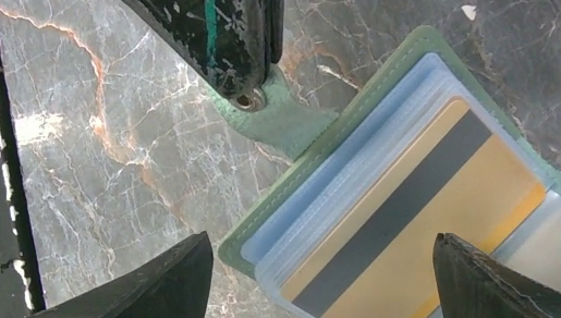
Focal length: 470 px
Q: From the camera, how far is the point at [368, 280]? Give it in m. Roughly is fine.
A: Around 0.16 metres.
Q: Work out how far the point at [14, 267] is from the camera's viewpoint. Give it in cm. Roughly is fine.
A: It's about 23 centimetres away.
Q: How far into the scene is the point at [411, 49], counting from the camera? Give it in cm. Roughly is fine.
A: 15 centimetres.
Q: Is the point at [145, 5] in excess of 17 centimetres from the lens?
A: no
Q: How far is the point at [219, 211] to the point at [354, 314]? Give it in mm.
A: Somewhere around 75 millimetres.
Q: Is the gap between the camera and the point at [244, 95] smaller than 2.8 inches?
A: no
